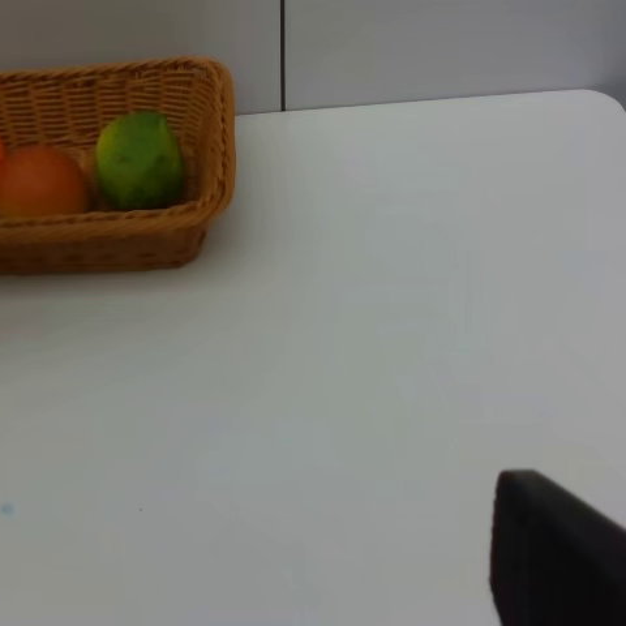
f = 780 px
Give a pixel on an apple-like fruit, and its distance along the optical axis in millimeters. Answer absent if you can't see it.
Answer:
x=42, y=183, 534 millimeters
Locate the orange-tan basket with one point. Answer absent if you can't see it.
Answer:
x=28, y=249
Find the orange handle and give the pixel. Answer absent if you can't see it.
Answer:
absent
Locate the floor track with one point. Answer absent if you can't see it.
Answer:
absent
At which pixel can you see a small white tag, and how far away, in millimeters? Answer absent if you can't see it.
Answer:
absent
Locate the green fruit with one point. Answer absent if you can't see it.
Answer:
x=137, y=159
